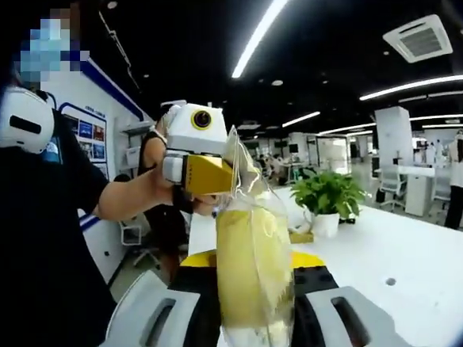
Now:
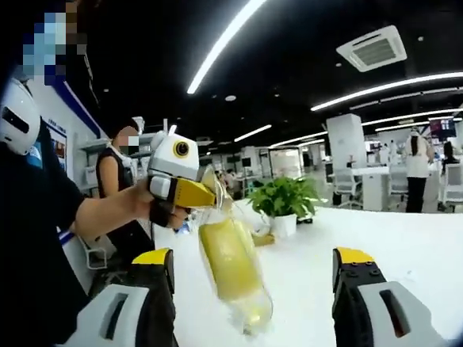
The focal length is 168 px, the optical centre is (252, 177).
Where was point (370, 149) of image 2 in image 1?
[417, 146]
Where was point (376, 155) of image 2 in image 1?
[422, 154]
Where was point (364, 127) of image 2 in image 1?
[412, 123]
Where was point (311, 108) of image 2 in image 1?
[360, 98]
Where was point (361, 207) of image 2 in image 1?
[404, 208]
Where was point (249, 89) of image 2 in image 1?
[296, 74]
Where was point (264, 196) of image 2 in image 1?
[309, 190]
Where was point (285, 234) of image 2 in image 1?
[325, 234]
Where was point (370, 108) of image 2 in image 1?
[418, 103]
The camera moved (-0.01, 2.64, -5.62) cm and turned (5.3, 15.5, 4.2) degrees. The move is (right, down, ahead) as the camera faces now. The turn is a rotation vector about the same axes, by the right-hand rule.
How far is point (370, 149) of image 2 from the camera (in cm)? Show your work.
In image 1: (417, 146)
Lens distortion: too large to triangulate
Depth ≈ 476.1 cm
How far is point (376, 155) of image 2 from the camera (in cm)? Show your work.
In image 1: (422, 154)
Lens distortion: too large to triangulate
Depth ≈ 428.0 cm
